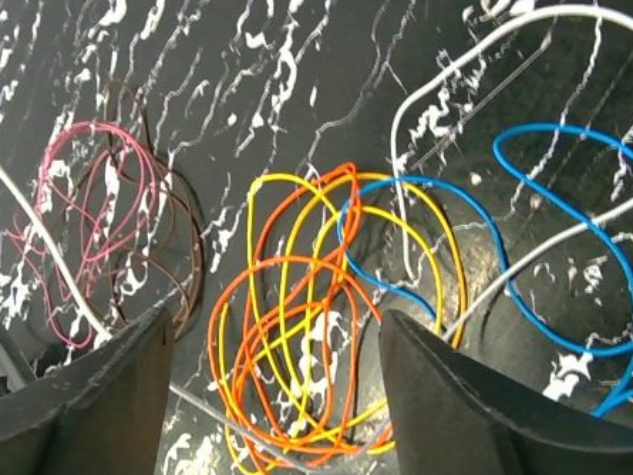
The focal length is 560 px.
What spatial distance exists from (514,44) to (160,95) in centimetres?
23.4

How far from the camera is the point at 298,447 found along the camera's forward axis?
0.900 ft

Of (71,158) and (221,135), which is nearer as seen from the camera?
(221,135)

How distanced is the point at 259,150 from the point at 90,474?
248 millimetres

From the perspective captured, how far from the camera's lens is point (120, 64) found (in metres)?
0.41

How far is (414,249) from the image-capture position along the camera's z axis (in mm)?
254

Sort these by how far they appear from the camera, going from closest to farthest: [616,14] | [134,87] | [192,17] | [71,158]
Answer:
1. [616,14]
2. [192,17]
3. [134,87]
4. [71,158]

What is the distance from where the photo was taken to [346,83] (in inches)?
11.27

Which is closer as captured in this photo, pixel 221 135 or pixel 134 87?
pixel 221 135

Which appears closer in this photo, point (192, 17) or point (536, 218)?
point (536, 218)

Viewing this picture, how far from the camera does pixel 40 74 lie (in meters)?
0.48

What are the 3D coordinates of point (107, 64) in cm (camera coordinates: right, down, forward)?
(-16.0, -13.2, 41.8)

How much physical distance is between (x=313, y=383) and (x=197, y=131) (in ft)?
0.57

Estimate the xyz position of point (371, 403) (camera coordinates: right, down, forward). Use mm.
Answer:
(25, 76, 256)

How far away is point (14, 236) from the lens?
0.48 meters

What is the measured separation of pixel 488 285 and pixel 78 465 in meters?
0.19

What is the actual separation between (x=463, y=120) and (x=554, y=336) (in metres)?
0.10

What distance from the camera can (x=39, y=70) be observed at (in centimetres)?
48.2

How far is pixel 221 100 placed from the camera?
1.112ft

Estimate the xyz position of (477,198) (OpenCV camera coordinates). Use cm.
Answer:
(6.7, -1.6, 24.0)

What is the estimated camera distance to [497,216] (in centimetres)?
23.4

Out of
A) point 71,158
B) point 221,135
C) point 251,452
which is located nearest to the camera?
point 251,452

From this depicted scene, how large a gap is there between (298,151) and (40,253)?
27.0 cm
